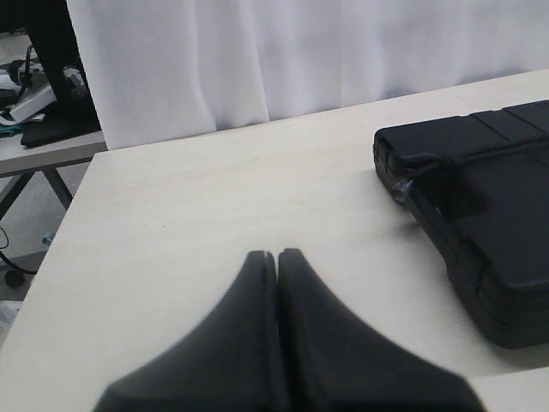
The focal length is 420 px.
point (232, 248) z-depth (centimetres) ... 42.8
point (318, 196) z-depth (centimetres) ... 48.2
point (196, 81) z-depth (centimetres) ... 62.6
point (84, 281) z-depth (centimetres) ... 42.0
point (509, 116) z-depth (centimetres) ... 46.0
